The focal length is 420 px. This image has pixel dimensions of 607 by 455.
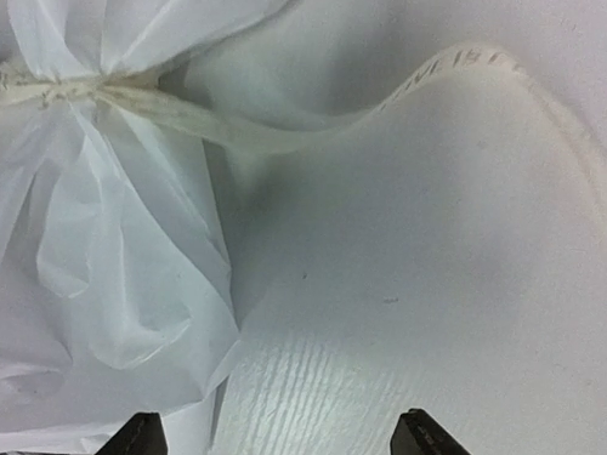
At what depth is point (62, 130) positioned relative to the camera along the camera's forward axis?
140 millimetres

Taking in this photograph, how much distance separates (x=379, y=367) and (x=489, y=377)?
0.163ft

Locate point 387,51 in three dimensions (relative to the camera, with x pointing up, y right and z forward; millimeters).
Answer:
(72, 35, 160)

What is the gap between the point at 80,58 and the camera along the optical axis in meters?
0.136

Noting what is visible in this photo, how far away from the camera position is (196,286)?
5.87 inches

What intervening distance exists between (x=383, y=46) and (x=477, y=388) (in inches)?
5.91

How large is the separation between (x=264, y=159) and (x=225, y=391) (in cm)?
10.3

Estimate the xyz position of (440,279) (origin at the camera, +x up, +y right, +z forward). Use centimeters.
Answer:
(-2.1, 5.5, 16.2)

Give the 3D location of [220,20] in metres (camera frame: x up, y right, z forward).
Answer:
(0.084, -0.033, 0.154)

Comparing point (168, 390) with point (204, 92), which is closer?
point (168, 390)

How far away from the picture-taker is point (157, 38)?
5.55 inches

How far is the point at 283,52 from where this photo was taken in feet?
0.543

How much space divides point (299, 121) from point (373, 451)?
0.148m

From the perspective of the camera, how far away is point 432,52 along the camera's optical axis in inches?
6.23

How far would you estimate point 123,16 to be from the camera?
0.133 metres

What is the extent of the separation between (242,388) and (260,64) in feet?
0.461

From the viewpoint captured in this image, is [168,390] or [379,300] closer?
[168,390]

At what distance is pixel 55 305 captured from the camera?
0.477 ft

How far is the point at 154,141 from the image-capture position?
0.476 feet

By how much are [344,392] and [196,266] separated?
83mm
